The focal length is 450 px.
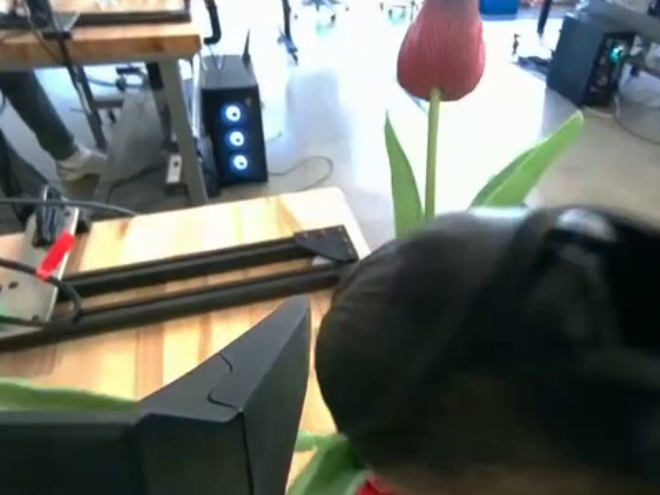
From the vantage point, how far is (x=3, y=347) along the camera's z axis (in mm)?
416

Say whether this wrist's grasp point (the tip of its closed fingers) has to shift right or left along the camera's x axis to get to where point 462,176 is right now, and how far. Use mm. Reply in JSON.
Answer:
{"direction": "right", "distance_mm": 656}

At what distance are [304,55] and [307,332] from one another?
3.885 m

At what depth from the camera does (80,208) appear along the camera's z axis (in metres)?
0.536

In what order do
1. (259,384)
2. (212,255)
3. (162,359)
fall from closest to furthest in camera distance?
(259,384), (162,359), (212,255)

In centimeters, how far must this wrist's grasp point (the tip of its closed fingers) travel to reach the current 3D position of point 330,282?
36.1

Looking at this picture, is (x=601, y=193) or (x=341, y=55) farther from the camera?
(x=341, y=55)

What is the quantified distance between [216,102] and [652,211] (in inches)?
79.44

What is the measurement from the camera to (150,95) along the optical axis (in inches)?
102.67

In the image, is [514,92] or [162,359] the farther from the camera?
[514,92]

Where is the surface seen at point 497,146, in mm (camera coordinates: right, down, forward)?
(942, -570, 2459)

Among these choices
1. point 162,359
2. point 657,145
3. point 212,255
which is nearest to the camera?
point 162,359

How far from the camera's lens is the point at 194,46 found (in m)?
1.218

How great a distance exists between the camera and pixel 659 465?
1.90 inches

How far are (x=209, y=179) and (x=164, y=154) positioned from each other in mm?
281

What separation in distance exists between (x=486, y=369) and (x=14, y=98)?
227.2cm

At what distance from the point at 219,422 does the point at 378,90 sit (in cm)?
326.4

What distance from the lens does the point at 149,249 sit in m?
0.508

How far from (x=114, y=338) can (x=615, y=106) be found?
11.011 ft

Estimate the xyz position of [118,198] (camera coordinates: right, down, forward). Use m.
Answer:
(-0.862, -0.201, 1.885)

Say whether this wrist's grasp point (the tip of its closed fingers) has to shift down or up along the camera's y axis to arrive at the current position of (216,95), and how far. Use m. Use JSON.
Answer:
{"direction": "up", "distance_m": 0.641}

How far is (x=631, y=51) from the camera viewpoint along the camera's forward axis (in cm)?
271.5

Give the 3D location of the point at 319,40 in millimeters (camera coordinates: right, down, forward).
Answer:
(-88, -1844, 3971)

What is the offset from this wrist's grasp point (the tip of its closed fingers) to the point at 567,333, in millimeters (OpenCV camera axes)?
(14, -6, -51)

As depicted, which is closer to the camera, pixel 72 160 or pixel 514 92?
pixel 72 160

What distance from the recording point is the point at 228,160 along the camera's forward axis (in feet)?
6.705

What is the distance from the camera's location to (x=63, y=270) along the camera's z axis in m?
0.476
